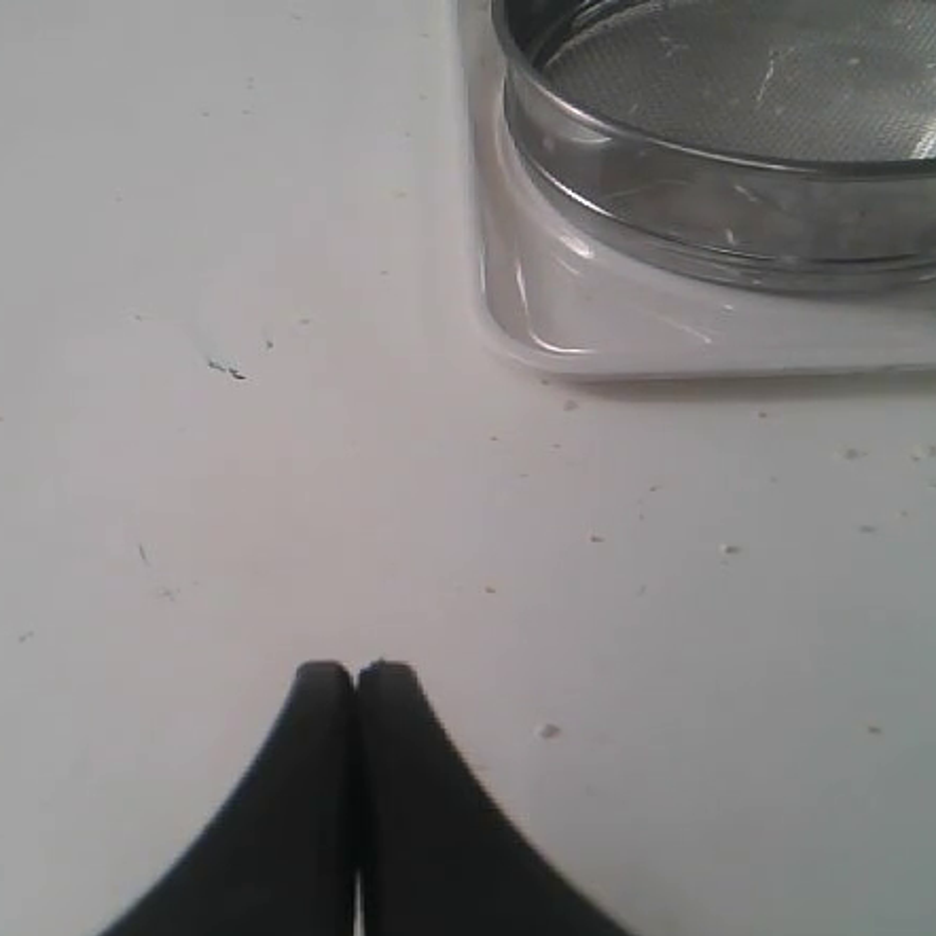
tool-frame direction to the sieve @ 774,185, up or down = up
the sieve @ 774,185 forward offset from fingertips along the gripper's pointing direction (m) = 0.189
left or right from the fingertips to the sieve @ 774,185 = right
